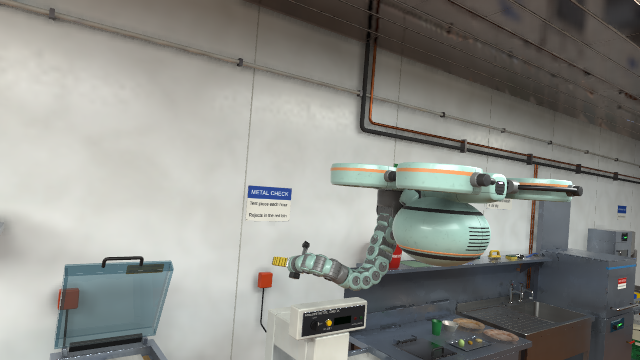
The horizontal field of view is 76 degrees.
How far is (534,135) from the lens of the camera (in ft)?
13.93

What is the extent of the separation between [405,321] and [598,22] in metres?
2.33

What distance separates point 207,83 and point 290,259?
116.0 cm

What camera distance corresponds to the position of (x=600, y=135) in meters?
5.17

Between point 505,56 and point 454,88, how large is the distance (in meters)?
0.60

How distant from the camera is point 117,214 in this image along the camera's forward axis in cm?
200.2

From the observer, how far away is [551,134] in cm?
444.9

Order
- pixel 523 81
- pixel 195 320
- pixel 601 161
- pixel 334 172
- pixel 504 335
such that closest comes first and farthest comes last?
pixel 334 172 < pixel 195 320 < pixel 504 335 < pixel 523 81 < pixel 601 161

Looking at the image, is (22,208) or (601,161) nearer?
(22,208)

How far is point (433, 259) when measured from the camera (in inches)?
53.75

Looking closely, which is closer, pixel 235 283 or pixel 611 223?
pixel 235 283

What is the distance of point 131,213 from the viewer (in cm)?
203.8

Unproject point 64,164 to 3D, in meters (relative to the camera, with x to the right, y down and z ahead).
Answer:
(-1.170, -0.071, 1.869)

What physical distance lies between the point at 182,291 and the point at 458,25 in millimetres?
2208

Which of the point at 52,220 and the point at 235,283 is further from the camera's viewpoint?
the point at 235,283

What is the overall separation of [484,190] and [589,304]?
3436 millimetres

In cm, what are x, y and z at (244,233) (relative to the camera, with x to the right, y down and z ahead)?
(-44.3, 31.4, 239.3)

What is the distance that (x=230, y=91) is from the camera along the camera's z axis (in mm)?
2319

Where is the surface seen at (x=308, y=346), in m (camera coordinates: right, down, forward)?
(-0.053, 0.761, 1.866)

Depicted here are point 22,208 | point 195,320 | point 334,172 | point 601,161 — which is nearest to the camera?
point 334,172

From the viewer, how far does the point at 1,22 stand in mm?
1725

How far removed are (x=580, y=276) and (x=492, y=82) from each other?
2.06m

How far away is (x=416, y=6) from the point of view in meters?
2.25
